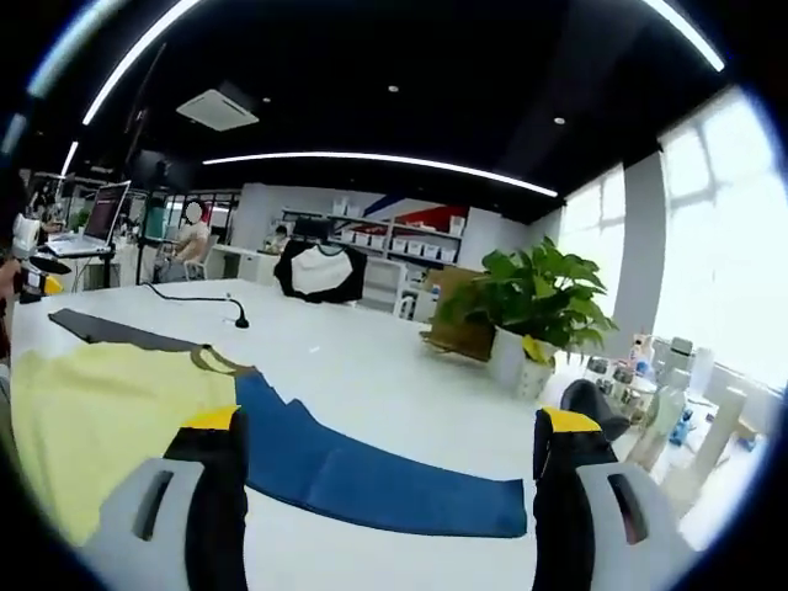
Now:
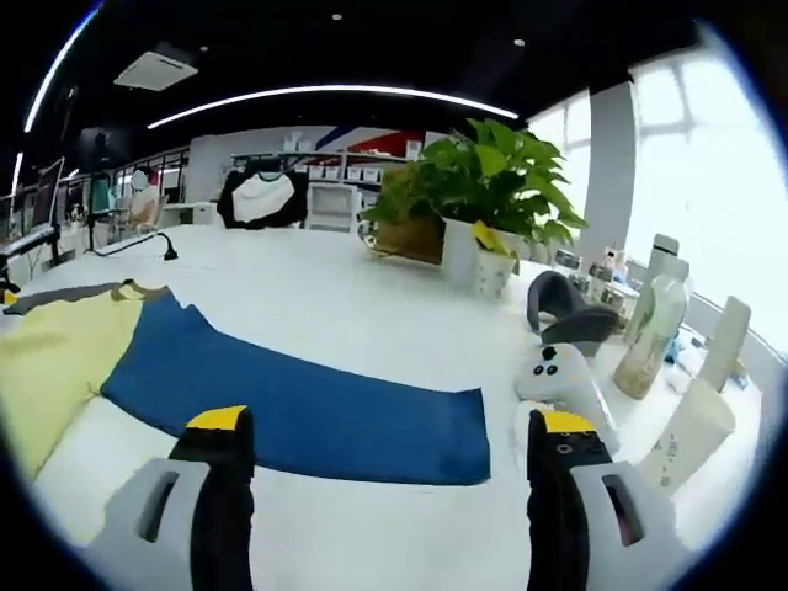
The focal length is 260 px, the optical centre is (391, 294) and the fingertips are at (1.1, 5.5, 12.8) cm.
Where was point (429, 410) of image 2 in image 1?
[479, 492]
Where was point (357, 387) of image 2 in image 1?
[423, 472]
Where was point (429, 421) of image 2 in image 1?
[477, 498]
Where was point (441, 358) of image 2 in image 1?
[492, 455]
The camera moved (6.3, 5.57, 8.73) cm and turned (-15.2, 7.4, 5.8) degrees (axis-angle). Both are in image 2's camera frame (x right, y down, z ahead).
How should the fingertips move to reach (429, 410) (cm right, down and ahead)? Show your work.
Same point in image 1: (479, 492)
Lens distortion: too large to triangulate
Estimated depth ≈ 18.1 cm
Right of the camera ≈ 2.9 cm
Down from the camera ≈ 8.8 cm
From the fingertips = (right, down, depth) - fingertips = (2.9, 8.8, 18.1) - (1.1, 5.5, 12.8) = (1.8, 3.3, 5.3) cm
Between the fingers? no
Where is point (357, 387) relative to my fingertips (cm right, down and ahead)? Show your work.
Same point in image 1: (423, 472)
Lens distortion: too large to triangulate
Estimated depth ≈ 19.7 cm
Right of the camera ≈ -2.7 cm
Down from the camera ≈ 7.4 cm
From the fingertips = (right, down, depth) - fingertips = (-2.7, 7.4, 19.7) - (1.1, 5.5, 12.8) = (-3.8, 1.9, 6.9) cm
Between the fingers? no
